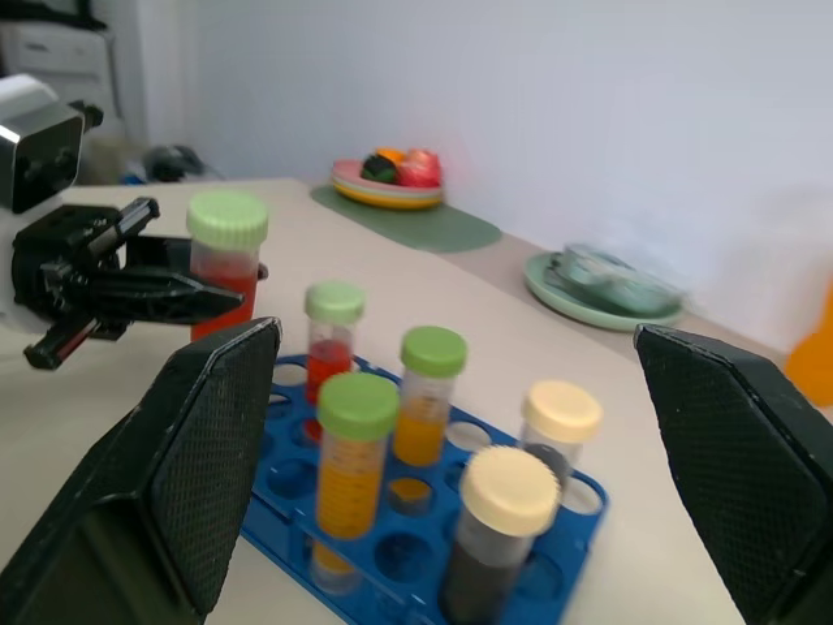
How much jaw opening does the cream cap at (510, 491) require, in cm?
A gripper closing on the cream cap at (510, 491) needs an opening of about 3.5 centimeters.
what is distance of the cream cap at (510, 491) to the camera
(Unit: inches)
From where the picture was taken, the cream cap at (510, 491) is about 7.3 inches away.
